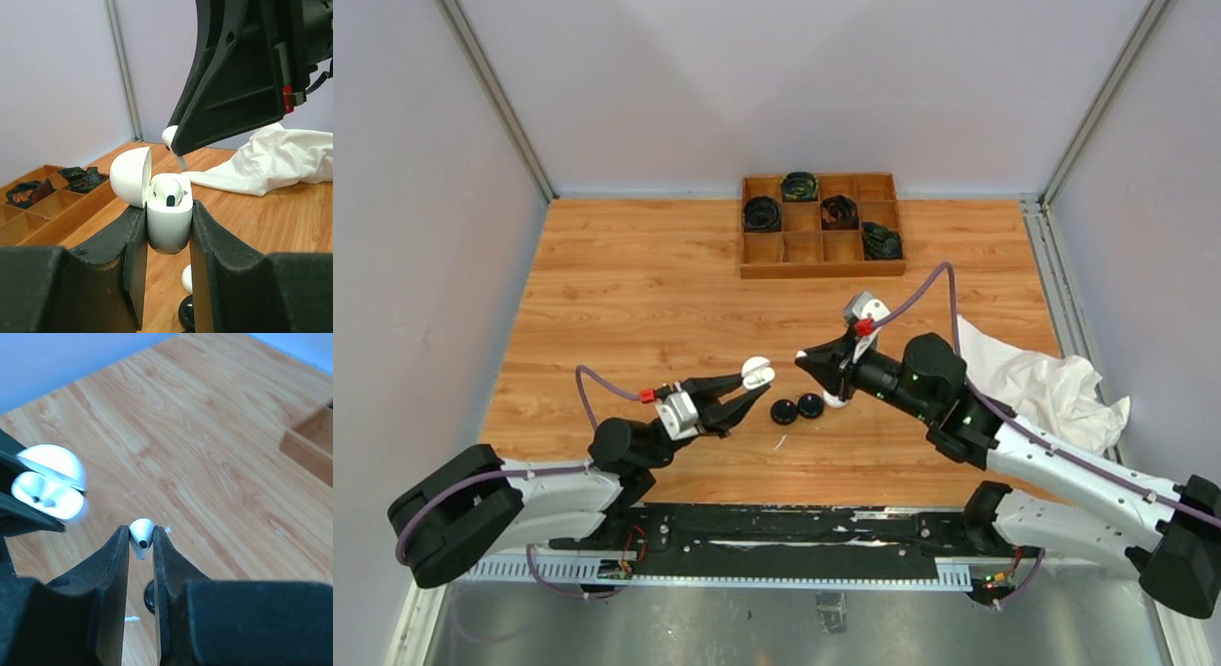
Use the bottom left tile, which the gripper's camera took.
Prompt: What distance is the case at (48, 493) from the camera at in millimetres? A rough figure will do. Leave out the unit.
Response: 159

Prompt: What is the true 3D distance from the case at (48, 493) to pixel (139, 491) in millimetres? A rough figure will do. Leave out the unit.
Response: 297

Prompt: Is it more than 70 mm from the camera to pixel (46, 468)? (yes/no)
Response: yes

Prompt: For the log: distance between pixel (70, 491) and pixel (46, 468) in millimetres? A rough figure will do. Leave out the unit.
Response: 19

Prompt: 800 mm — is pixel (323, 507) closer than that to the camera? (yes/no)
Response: yes

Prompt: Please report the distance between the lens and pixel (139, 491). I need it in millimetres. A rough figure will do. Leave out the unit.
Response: 454

